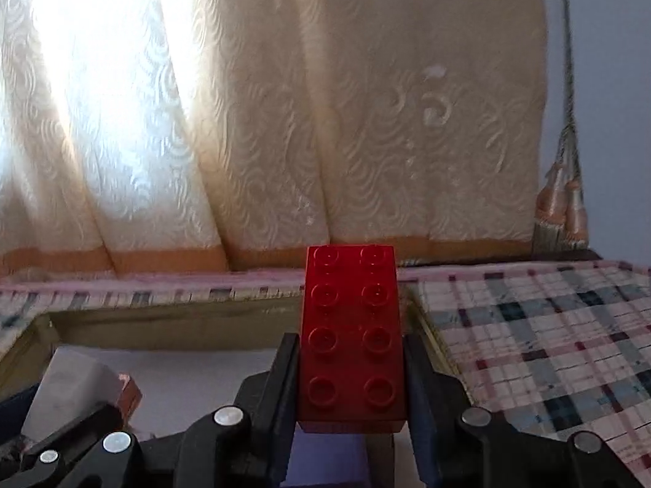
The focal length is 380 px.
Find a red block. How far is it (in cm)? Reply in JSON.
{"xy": [352, 388], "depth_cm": 9.9}
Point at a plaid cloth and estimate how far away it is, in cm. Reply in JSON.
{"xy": [564, 349], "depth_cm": 23.7}
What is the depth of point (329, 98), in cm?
28.6
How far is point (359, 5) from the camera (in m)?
0.247
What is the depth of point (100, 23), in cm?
23.4
